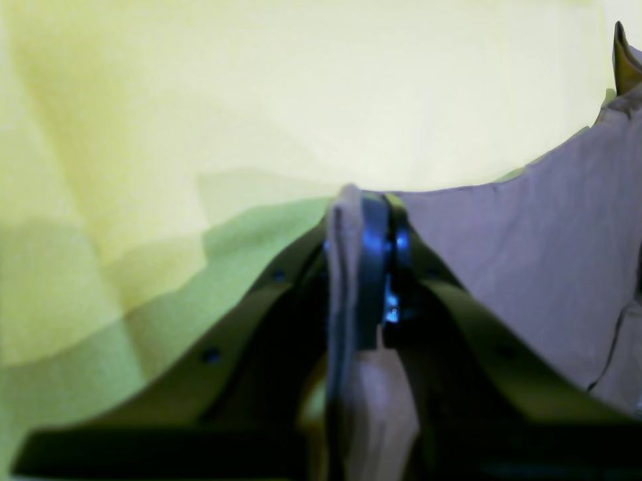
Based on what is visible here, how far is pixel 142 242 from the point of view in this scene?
10.4 cm

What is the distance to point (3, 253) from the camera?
90mm

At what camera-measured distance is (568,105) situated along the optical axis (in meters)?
0.28

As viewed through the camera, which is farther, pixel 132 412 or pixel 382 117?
pixel 382 117

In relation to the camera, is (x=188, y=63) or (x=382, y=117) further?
(x=382, y=117)

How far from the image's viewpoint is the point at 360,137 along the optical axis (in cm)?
14.6

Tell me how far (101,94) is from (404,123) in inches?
4.48

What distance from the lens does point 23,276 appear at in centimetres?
9.2

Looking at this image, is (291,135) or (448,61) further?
(448,61)

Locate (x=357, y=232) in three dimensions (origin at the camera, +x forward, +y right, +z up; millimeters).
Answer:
(98, 10, 2)

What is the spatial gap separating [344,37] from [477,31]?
102 mm

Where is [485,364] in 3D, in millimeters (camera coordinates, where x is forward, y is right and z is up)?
(61, 29, -22)

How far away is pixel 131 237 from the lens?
0.10m

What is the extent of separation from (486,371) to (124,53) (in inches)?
4.55

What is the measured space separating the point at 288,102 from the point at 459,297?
0.09 metres

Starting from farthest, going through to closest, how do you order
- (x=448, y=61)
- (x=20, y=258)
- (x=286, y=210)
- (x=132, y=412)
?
(x=448, y=61) → (x=286, y=210) → (x=20, y=258) → (x=132, y=412)

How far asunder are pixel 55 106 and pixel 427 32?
6.02 inches

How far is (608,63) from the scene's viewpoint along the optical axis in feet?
1.13

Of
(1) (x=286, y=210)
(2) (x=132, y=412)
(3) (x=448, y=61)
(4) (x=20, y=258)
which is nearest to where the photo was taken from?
(2) (x=132, y=412)

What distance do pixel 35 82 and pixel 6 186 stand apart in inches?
1.00

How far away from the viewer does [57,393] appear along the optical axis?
0.10 m

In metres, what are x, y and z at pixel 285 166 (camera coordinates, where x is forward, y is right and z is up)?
(0.127, -0.011, 0.025)

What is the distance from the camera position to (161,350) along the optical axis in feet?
0.35
